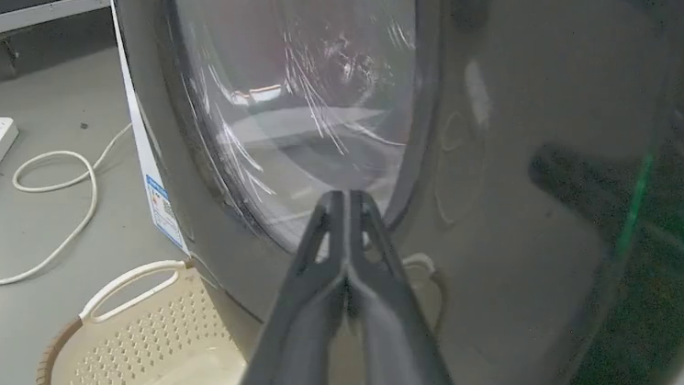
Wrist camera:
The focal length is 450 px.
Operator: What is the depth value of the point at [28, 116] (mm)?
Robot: 947
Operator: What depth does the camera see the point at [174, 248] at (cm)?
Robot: 72.6
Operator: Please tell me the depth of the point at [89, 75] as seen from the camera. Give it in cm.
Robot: 110.0
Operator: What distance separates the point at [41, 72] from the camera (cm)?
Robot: 109.2
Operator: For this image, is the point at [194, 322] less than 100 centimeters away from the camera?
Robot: Yes.
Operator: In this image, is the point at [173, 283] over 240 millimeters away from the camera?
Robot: Yes.
